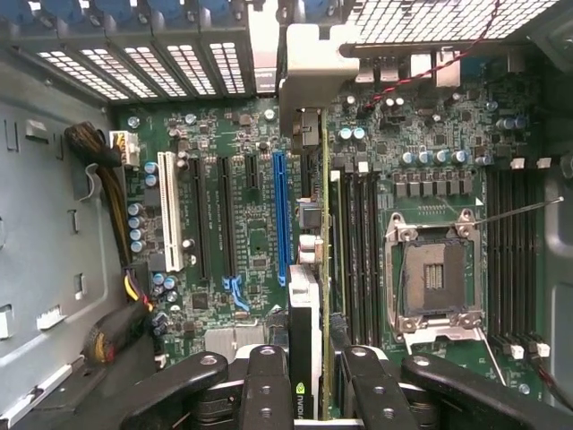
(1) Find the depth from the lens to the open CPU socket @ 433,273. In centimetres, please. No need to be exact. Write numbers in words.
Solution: twenty-seven centimetres
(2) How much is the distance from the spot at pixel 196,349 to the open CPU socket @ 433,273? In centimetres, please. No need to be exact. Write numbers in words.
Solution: nineteen centimetres
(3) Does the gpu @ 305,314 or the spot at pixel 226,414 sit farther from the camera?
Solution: the gpu @ 305,314
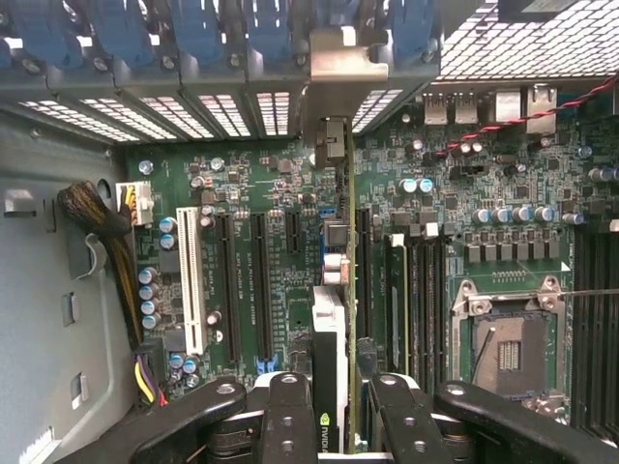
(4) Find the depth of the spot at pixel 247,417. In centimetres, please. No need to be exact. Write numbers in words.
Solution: nine centimetres
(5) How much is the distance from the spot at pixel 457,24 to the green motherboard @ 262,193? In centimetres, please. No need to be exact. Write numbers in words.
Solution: fourteen centimetres
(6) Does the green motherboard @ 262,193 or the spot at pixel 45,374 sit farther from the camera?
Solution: the green motherboard @ 262,193
